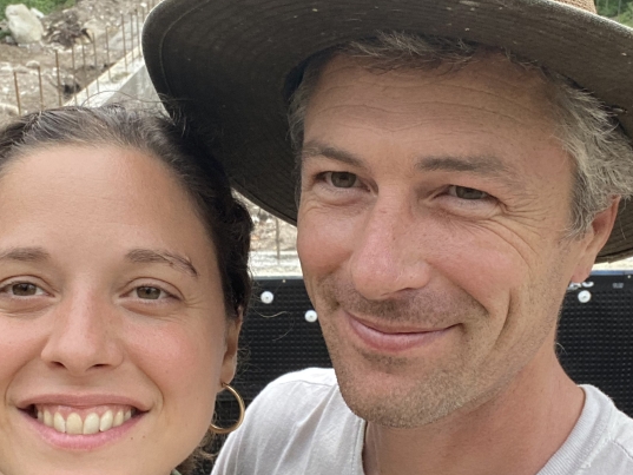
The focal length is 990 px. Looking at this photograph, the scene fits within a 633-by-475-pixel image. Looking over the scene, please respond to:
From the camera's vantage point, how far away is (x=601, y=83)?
1.43 meters

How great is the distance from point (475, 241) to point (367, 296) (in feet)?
0.54

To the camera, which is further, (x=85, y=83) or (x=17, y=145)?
(x=85, y=83)

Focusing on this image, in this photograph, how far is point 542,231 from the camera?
1.39 metres

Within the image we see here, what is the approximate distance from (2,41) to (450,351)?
737 inches

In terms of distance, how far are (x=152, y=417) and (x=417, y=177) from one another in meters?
0.48

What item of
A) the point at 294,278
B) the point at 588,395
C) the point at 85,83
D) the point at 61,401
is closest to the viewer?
the point at 61,401

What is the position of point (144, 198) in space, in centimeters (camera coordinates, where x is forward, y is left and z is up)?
(133, 23, 5)

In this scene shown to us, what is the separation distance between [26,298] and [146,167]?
244 millimetres

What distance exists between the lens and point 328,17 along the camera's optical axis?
4.77 feet

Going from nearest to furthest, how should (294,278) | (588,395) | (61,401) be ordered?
(61,401) < (588,395) < (294,278)

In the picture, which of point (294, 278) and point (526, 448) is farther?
point (294, 278)

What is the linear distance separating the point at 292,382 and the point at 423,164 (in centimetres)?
64

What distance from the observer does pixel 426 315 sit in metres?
1.35

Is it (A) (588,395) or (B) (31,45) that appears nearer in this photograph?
(A) (588,395)

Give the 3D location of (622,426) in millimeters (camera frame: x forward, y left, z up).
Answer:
(1396, -428, -264)

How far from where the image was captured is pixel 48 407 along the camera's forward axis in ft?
4.03

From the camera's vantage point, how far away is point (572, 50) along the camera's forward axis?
134 cm

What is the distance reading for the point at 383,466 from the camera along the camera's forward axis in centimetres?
149

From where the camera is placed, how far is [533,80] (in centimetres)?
138

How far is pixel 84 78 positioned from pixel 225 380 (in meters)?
14.6

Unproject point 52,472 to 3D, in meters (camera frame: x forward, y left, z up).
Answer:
(1.21, 0.33, -0.29)

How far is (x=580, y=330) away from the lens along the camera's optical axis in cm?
389
